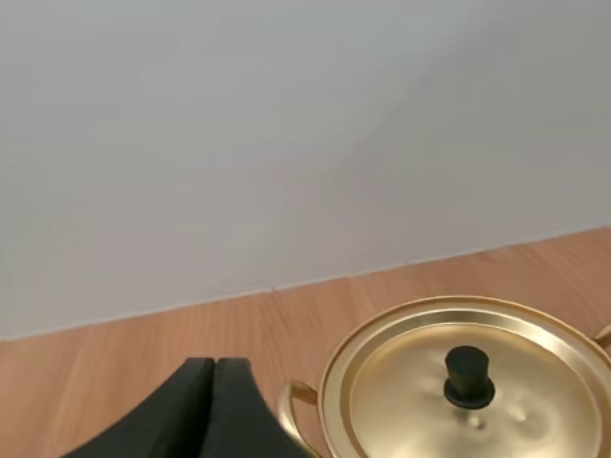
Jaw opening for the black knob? About 0.8 inches
